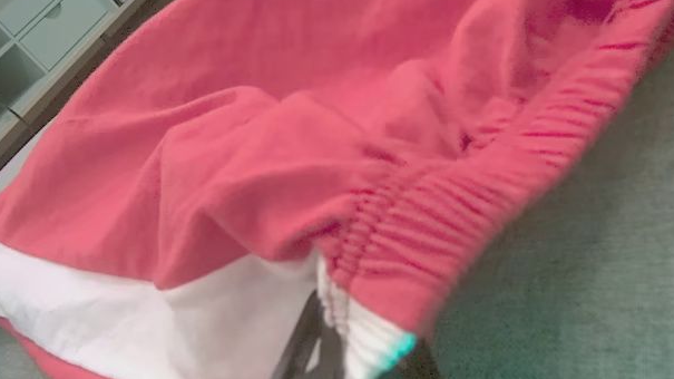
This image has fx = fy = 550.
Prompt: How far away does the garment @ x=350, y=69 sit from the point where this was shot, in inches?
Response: 7.5 inches

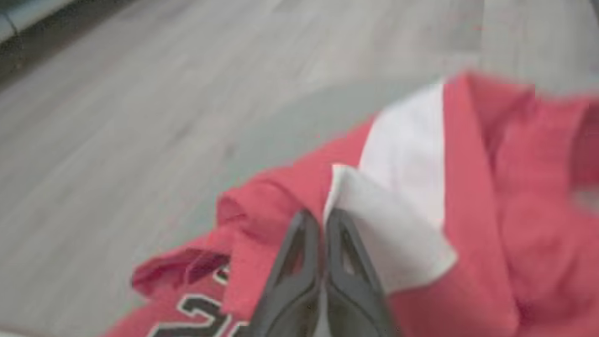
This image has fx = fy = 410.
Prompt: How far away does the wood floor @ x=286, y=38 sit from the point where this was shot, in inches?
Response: 51.1 inches

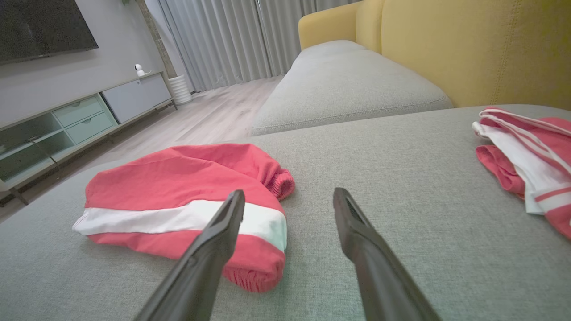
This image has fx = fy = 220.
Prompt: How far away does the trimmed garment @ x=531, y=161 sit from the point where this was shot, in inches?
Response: 7.2 inches

